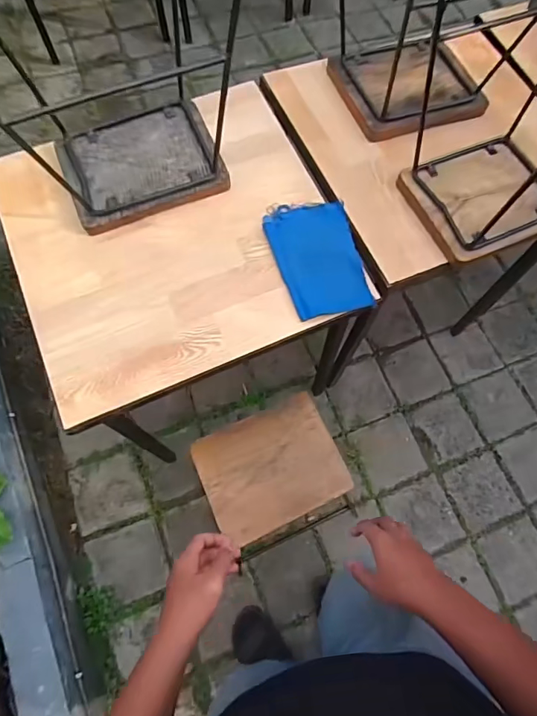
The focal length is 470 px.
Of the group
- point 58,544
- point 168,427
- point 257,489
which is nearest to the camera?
point 257,489

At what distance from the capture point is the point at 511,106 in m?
1.01

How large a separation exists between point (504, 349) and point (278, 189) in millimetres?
1186

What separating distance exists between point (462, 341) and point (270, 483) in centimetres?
108.4

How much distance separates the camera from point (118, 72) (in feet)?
7.49

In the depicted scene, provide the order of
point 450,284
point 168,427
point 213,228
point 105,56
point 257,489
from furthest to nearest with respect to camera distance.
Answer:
point 105,56
point 450,284
point 168,427
point 257,489
point 213,228

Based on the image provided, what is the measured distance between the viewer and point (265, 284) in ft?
2.89

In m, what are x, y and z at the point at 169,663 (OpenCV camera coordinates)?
(-0.102, 0.316, 0.501)

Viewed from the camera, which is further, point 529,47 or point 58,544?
point 58,544

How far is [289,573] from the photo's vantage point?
139.1 cm

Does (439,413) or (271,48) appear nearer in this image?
(439,413)

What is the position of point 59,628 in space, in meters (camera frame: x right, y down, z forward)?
(-0.502, 0.652, 1.180)

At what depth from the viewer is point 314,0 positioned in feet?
7.65

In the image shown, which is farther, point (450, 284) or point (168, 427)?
point (450, 284)

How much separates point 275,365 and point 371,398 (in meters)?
0.35

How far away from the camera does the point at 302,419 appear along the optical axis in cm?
107.3

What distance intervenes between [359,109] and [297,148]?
0.17 meters

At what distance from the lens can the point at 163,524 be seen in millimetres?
1481

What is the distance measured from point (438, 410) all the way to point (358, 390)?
281 millimetres

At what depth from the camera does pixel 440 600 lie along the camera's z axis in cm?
52.6

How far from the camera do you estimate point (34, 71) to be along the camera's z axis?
214.2 centimetres

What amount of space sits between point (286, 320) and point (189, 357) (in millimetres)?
186

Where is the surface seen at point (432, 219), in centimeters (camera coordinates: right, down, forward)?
(32.5, -27.5, 91.1)
